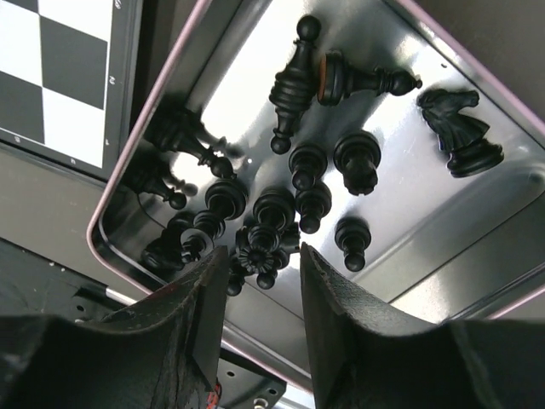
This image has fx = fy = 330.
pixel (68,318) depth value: 295 millimeters
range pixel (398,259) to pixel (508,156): 82 millimeters
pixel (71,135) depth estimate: 188 millimeters
